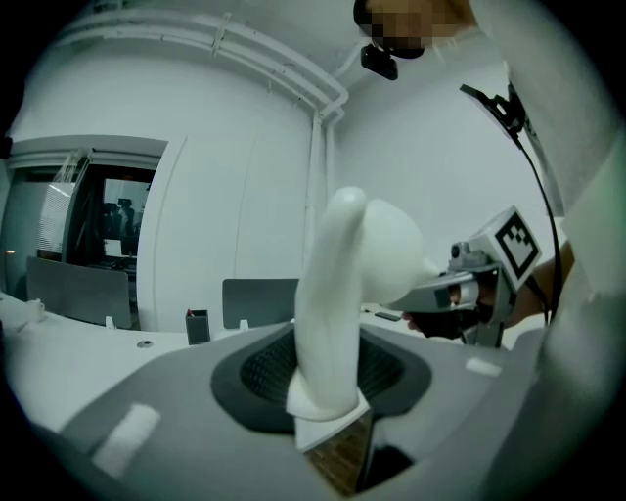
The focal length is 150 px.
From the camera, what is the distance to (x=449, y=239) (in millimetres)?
726

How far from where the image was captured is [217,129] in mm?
723

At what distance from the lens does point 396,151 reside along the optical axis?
1002mm

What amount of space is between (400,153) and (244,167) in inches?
47.28

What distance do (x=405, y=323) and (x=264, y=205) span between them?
45.25 inches

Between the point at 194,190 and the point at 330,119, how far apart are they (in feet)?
5.007

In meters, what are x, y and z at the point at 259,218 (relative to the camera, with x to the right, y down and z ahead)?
(-0.368, -0.210, 0.933)

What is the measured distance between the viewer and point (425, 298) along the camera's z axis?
11.8 cm

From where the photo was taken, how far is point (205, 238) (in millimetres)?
721

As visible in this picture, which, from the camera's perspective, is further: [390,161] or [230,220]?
[390,161]

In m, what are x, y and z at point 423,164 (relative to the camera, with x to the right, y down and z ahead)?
(0.789, -0.627, 0.850)

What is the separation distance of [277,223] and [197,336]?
805 millimetres

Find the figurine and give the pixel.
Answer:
(338, 295)

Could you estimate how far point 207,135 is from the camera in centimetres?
68.8

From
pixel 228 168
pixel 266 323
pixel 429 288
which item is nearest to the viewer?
pixel 429 288

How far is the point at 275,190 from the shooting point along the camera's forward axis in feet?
3.311

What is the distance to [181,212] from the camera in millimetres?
631

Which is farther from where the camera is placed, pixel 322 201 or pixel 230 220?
pixel 322 201
